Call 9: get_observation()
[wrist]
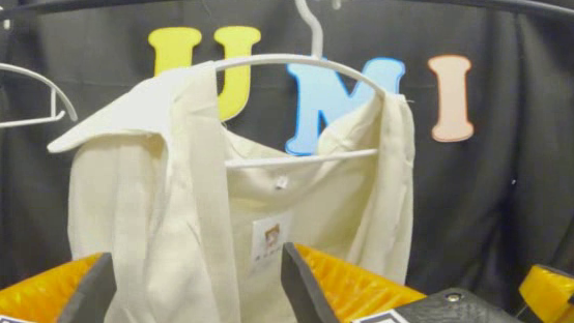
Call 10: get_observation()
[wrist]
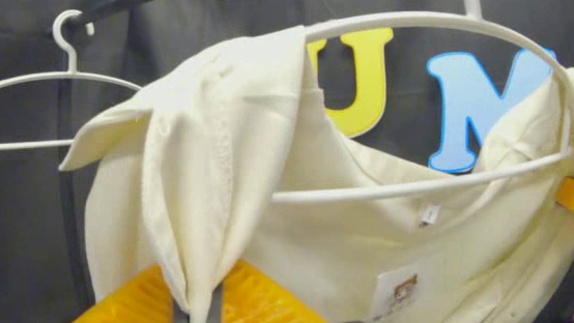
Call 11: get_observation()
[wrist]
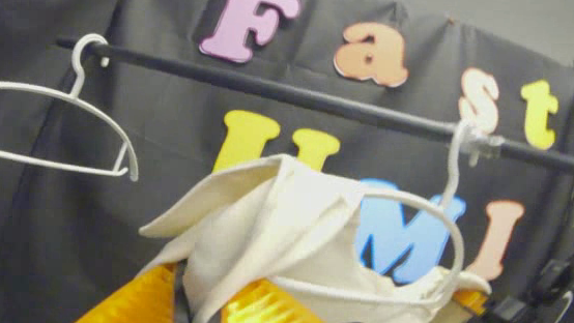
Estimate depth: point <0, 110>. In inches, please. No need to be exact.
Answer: About 25 inches.
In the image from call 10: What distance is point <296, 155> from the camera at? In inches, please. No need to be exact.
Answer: About 6 inches.
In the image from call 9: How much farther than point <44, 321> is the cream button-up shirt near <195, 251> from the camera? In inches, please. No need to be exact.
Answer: About 6 inches.
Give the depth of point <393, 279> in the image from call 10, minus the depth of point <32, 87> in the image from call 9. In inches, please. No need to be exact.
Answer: -21 inches.
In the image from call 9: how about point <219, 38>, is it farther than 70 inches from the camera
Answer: No.
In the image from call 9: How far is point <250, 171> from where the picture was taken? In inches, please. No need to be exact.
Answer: About 13 inches.
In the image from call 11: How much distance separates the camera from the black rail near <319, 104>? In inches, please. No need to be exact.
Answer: About 12 inches.
